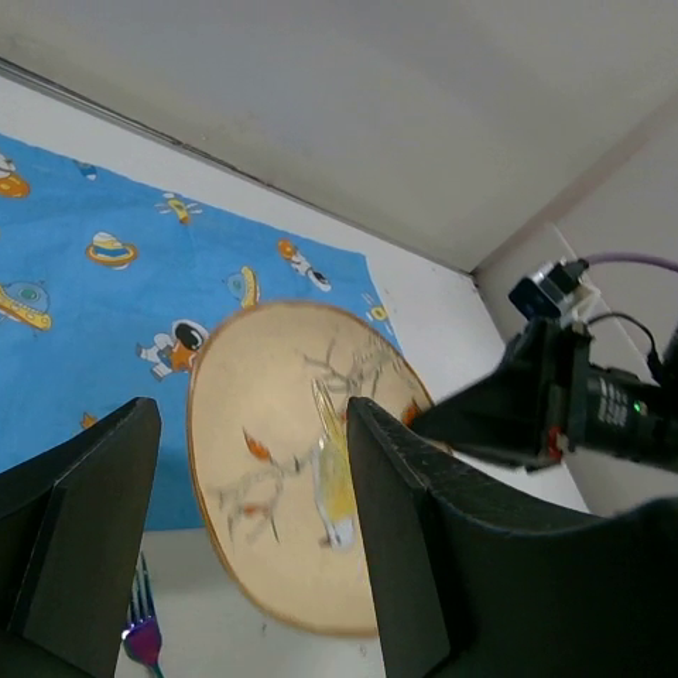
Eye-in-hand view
- TCP approach distance the cloth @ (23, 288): 8.3 inches
- the iridescent fork horizontal side vs hand: Left
- finger-to-tan bird-patterned plate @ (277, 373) gap: 7.3 inches
